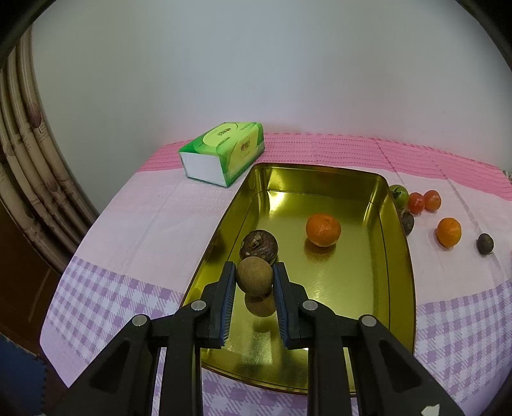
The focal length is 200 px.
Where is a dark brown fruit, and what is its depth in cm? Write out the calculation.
Position in the image: (258, 243)
Edge pixels: (242, 242), (277, 250)
Span in the image = sqrt((277 - 242)^2 + (250 - 242)^2) = 36 px
Actual span: about 3.6 cm
Distance = focal length * actual span / span in the image = 200 * 3.6 / 36 = 20.0 cm
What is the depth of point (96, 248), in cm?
24.7
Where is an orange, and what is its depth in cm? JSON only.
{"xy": [322, 227], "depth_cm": 18.9}
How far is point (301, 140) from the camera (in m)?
0.40
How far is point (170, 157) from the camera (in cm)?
42.8
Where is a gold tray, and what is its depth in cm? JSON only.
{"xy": [363, 275], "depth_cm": 17.4}
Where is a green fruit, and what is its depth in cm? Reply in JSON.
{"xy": [400, 195], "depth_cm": 20.5}
